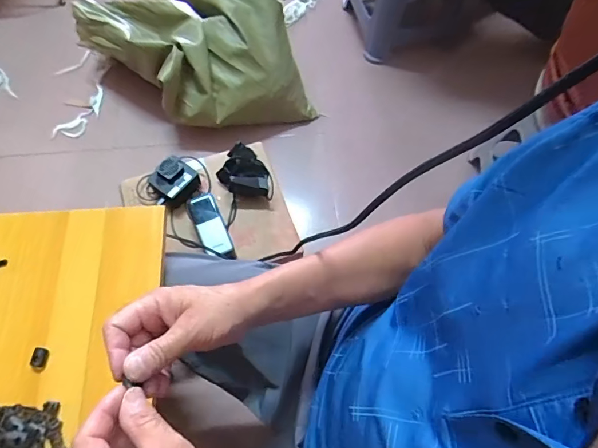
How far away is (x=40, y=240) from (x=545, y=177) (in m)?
0.539

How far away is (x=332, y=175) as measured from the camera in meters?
1.181

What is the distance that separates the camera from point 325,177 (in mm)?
1176

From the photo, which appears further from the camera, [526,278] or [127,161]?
[127,161]

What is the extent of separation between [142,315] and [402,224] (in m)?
0.264

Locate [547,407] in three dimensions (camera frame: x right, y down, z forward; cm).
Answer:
(13.1, 9.7, 21.8)

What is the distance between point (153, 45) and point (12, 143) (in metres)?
0.491

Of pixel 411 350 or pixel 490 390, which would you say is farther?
pixel 411 350

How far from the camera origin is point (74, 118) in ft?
3.798

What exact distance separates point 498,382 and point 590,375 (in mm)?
55

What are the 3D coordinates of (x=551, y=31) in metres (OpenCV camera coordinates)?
(0.809, -0.618, 1.317)

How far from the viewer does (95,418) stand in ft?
0.941

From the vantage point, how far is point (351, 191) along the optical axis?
1194 mm

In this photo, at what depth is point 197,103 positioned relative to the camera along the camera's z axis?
1.052 metres

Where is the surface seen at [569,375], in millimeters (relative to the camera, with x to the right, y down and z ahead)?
(140, 78, 214)

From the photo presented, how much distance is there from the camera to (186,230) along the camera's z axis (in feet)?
2.657

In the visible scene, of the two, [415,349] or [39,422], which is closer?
[415,349]

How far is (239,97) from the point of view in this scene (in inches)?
41.77

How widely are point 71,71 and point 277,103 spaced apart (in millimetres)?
646

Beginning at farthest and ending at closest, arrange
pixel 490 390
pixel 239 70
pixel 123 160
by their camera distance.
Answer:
1. pixel 123 160
2. pixel 239 70
3. pixel 490 390

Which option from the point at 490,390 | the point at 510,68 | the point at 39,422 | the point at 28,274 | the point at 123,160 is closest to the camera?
the point at 490,390

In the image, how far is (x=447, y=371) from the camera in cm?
30.6

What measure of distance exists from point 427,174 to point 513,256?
0.950 metres
